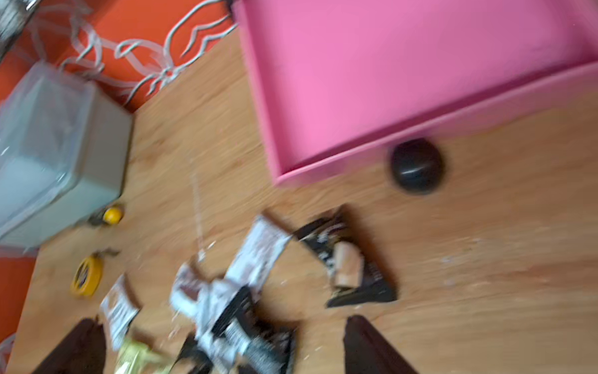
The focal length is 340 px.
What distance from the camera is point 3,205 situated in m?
0.52

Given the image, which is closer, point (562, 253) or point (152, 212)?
point (562, 253)

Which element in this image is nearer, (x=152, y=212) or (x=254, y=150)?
(x=254, y=150)

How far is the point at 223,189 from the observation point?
1.429 ft

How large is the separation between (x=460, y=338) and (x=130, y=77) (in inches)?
26.74

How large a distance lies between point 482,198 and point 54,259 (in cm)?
76.7

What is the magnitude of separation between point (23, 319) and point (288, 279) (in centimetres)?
66.0

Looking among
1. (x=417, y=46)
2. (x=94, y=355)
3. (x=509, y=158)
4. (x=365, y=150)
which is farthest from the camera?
(x=509, y=158)

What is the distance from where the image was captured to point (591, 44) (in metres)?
0.18

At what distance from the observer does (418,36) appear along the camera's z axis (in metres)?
0.22

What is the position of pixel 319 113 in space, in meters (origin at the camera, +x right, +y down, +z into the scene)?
(0.013, -0.052, 0.251)

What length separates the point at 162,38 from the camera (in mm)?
592

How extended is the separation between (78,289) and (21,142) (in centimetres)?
24.6

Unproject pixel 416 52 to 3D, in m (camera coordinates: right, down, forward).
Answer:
(0.070, -0.080, 0.224)

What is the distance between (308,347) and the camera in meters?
0.32

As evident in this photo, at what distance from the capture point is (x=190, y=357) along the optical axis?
36.4cm

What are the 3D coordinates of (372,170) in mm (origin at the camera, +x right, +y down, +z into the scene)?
(64, -17, 341)

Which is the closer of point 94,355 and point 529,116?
point 94,355

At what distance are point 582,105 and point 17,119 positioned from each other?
26.31 inches

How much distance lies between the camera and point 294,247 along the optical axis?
0.36 m

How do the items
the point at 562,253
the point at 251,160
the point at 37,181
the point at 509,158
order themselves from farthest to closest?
the point at 37,181 → the point at 251,160 → the point at 509,158 → the point at 562,253

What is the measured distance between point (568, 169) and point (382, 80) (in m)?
0.13

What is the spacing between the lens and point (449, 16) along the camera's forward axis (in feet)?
0.71
